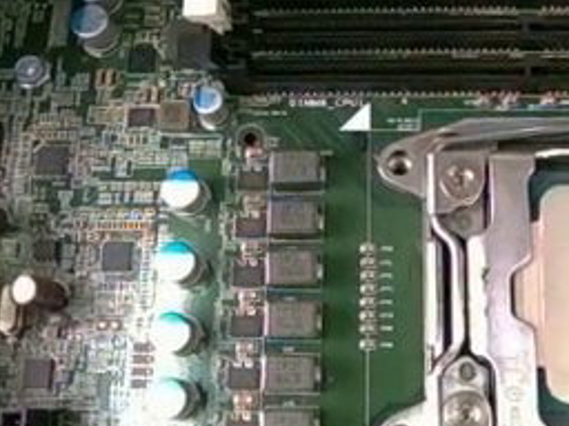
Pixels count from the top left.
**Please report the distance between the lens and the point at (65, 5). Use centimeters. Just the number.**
20.4

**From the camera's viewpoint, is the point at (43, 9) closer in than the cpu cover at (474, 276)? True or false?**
False.

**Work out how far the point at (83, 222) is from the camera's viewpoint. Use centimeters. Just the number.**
19.1

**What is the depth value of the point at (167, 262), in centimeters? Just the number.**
17.8

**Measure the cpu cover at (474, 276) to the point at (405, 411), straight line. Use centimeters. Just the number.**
3.0

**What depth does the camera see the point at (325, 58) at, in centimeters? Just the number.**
19.1

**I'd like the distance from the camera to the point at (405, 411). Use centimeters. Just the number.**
17.2

